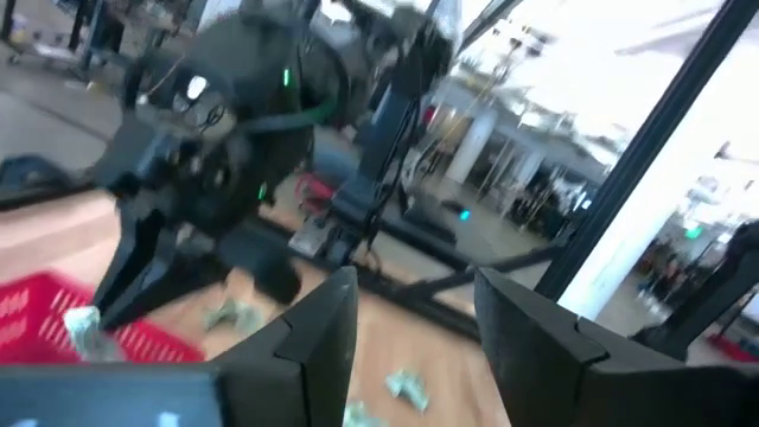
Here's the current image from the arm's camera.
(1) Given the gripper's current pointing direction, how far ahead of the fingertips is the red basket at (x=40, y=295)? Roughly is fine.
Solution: 0.17 metres
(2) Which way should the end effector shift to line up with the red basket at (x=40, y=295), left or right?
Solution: Left
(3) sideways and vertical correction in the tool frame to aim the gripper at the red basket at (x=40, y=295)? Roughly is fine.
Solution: Left by 0.29 metres and down by 0.11 metres
